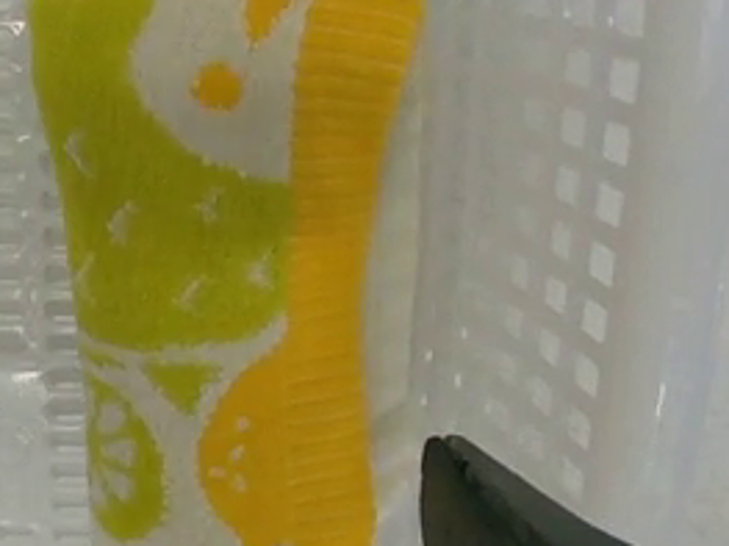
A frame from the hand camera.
Q: Distance of the surface at <353, 342> relative to the surface at <397, 70>? Say it as you would aloud.
A: Two inches.
Q: I'm trying to figure out if the surface at <142, 56> or the surface at <353, 342> is closer to the camera. Which?
A: The surface at <142, 56>.
Q: Do you think the surface at <23, 101> or the surface at <153, 311> is closer to the camera?
A: The surface at <153, 311>.
